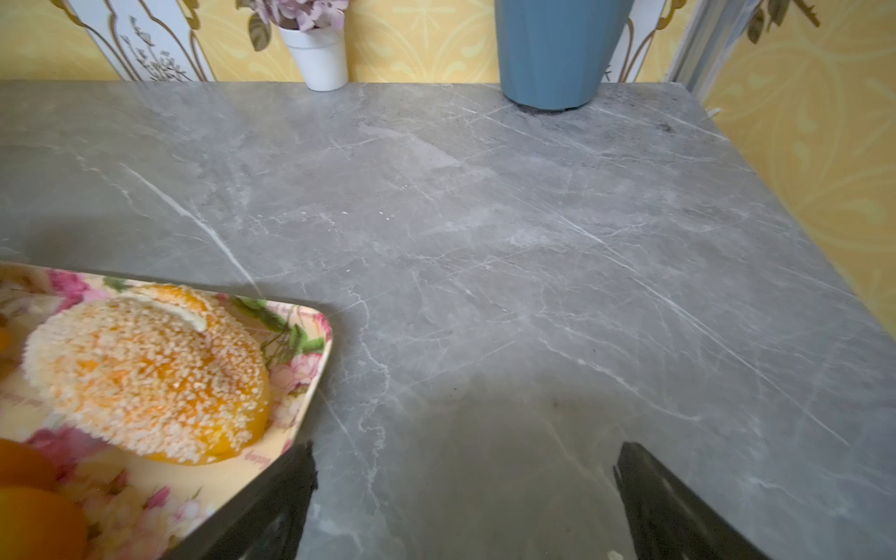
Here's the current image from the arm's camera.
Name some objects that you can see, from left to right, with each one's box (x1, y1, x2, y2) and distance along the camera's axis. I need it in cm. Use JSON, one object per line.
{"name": "floral tray", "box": [0, 262, 332, 560], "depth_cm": 14.4}
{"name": "sesame bread bun", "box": [23, 285, 270, 465], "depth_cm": 13.3}
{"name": "pink artificial flower", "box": [144, 486, 171, 509], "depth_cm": 14.5}
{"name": "white flower pot", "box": [280, 28, 348, 91], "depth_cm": 37.2}
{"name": "blue pot", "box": [495, 0, 633, 110], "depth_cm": 31.6}

